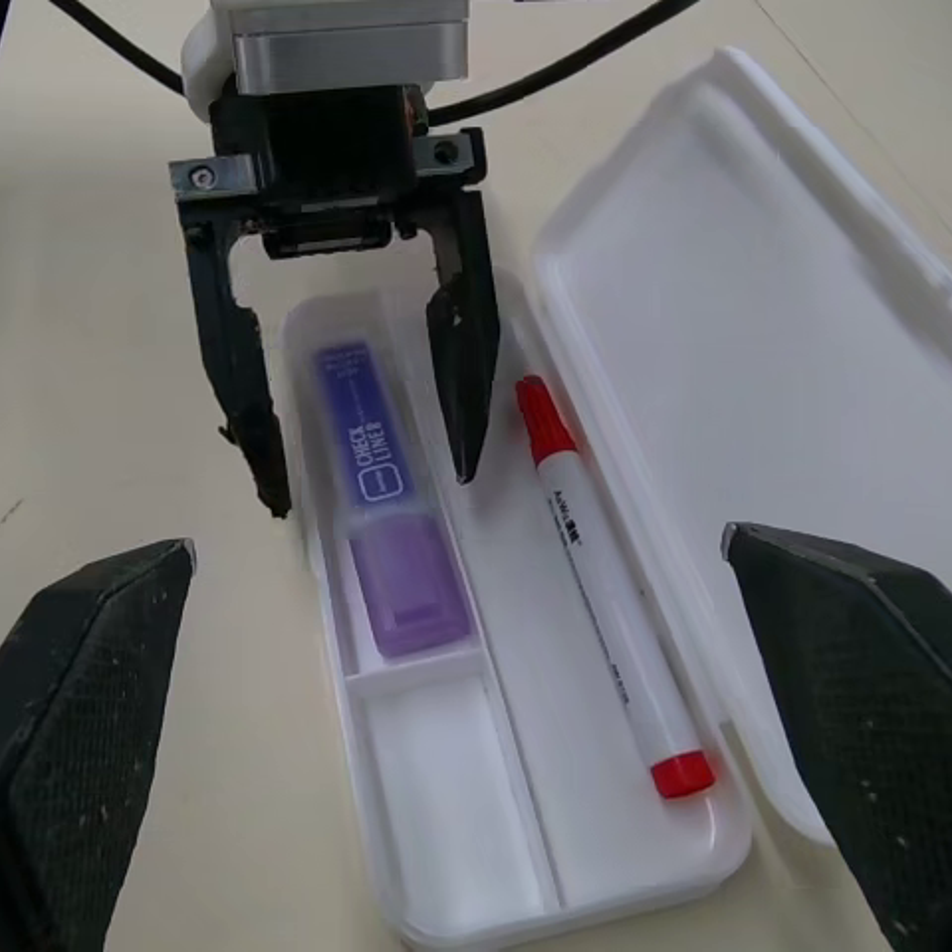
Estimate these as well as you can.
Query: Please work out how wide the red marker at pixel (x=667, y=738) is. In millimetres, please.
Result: 13 millimetres
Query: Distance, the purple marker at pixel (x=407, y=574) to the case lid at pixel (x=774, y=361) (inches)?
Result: 4 inches
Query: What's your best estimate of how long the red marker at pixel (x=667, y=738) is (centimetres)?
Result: 13 centimetres
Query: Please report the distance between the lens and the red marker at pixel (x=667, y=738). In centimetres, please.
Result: 19 centimetres
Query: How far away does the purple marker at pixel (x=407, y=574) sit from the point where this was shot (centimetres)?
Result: 21 centimetres
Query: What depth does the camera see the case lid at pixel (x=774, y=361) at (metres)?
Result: 0.19 metres
